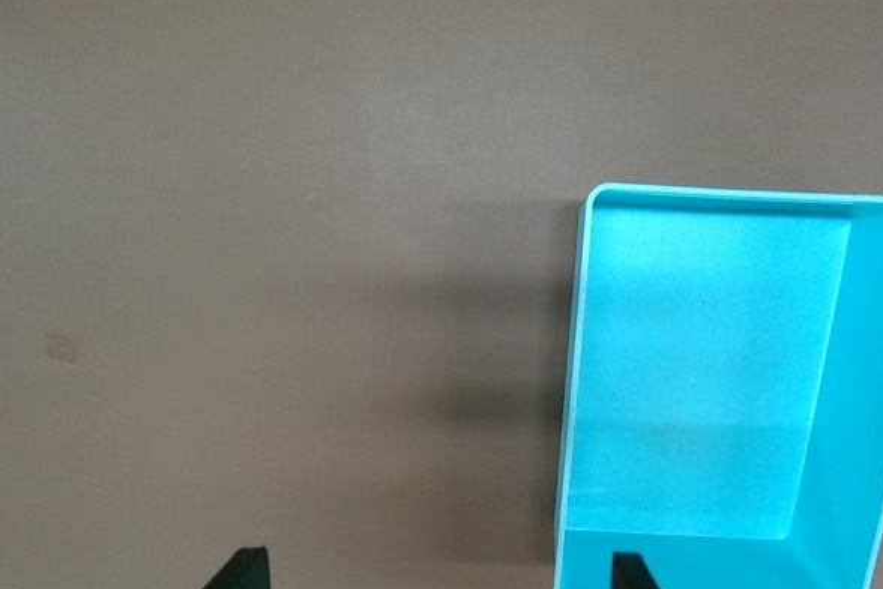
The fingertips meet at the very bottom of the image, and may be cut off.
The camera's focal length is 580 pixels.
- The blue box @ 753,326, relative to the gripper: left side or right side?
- right
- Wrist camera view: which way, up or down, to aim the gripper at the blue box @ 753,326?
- up
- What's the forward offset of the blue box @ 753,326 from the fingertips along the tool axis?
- about 34 centimetres
